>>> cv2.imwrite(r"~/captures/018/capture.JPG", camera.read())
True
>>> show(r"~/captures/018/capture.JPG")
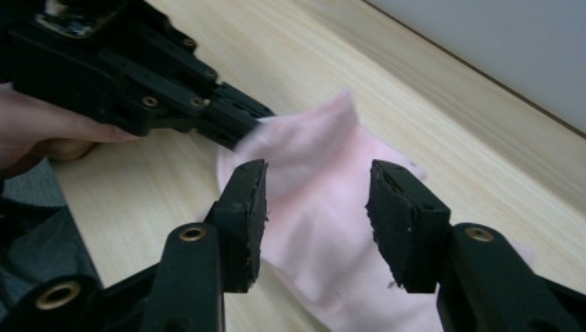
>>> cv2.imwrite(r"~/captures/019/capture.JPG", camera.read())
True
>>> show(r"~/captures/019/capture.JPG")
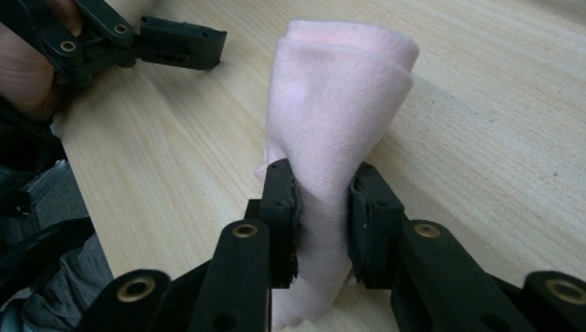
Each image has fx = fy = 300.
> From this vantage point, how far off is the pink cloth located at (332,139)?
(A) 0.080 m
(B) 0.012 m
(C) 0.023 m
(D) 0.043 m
(A) 0.080 m
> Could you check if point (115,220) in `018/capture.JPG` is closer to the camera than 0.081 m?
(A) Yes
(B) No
(B) No
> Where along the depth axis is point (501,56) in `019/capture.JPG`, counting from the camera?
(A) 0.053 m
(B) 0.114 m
(B) 0.114 m
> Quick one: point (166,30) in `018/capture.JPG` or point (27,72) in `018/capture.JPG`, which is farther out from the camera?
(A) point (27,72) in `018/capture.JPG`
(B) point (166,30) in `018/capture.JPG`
(B) point (166,30) in `018/capture.JPG`
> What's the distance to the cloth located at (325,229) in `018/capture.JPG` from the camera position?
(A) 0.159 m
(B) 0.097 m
(A) 0.159 m
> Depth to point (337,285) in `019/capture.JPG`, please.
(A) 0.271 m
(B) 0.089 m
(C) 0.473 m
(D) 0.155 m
(B) 0.089 m
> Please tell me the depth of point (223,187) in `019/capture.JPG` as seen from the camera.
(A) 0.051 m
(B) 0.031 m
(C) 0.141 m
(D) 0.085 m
(C) 0.141 m
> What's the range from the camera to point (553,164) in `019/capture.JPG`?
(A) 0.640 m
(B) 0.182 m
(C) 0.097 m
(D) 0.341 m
(C) 0.097 m
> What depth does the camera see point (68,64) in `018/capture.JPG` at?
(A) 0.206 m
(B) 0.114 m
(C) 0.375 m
(B) 0.114 m
